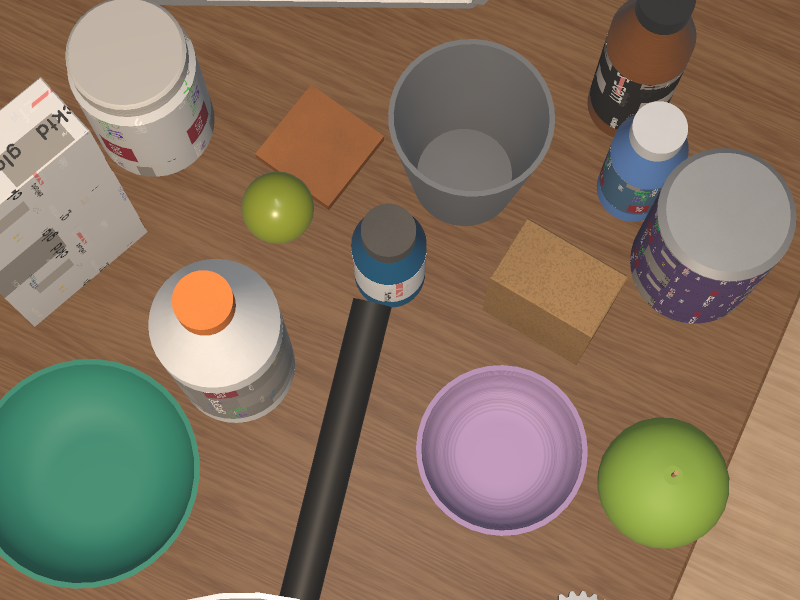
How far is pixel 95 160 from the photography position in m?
0.793

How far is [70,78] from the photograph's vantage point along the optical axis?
0.855m

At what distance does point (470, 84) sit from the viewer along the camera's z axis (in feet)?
2.933

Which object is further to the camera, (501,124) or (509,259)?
(501,124)

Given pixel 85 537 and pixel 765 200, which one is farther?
pixel 85 537

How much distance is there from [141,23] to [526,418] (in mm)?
312

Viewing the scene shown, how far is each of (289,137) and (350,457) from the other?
211 millimetres

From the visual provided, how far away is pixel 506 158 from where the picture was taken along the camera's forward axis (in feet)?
3.085

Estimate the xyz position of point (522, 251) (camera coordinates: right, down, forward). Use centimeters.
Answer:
(6.7, -2.7, 84.9)

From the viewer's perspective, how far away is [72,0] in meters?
0.969

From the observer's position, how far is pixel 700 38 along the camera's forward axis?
963 mm

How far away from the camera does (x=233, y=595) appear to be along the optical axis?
0.839 metres

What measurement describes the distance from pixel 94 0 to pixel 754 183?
425mm

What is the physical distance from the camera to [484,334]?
0.919 meters

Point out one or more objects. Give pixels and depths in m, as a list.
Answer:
- cup (470, 127): 0.942 m
- bowl (92, 473): 0.895 m

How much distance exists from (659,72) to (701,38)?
13.4 centimetres

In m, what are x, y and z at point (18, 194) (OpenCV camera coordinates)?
(-0.186, -0.052, 0.757)

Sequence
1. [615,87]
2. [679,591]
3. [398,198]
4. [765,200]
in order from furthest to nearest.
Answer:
[679,591]
[398,198]
[615,87]
[765,200]
